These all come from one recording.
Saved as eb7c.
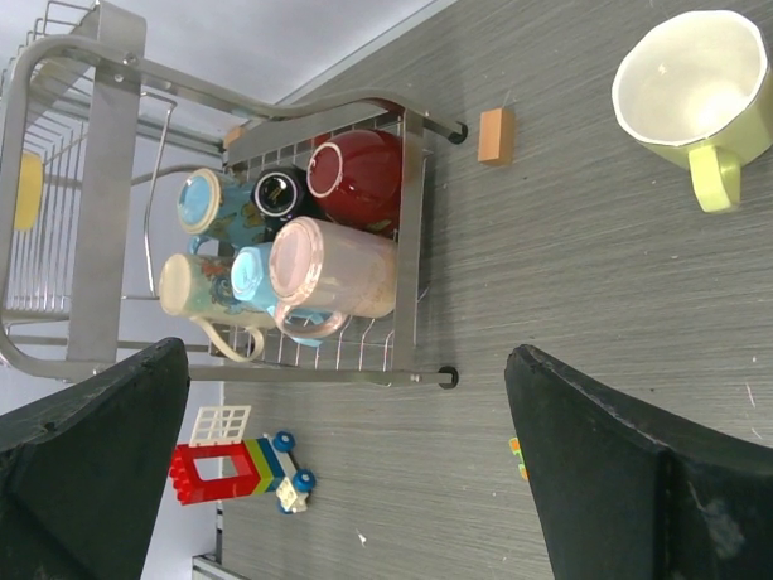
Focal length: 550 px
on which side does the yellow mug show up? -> right
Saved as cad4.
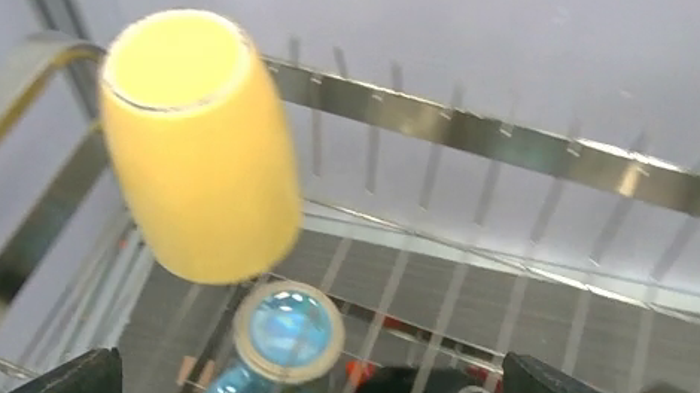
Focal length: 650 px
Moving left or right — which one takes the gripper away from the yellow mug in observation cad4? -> right
